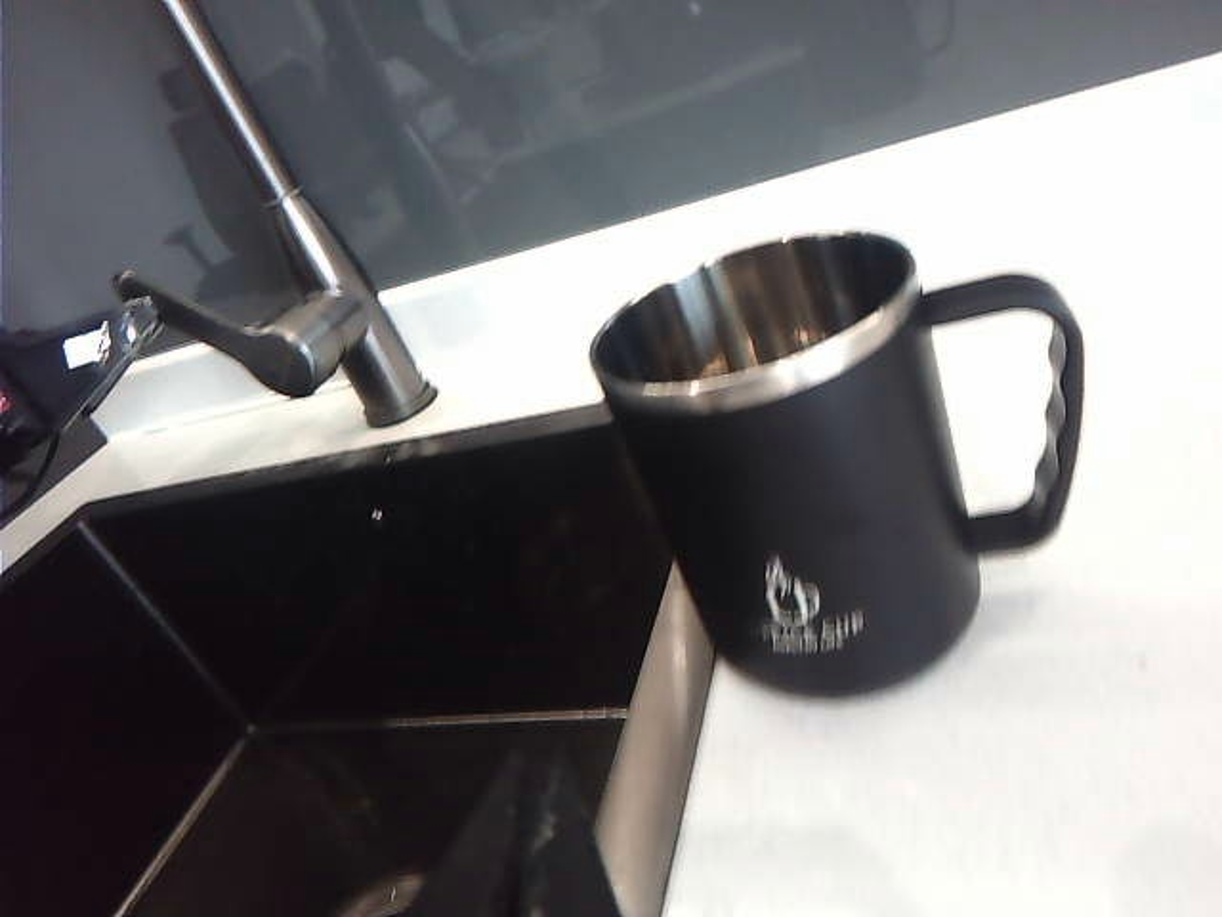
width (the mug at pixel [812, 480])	11.0 cm
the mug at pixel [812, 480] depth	19.9 cm
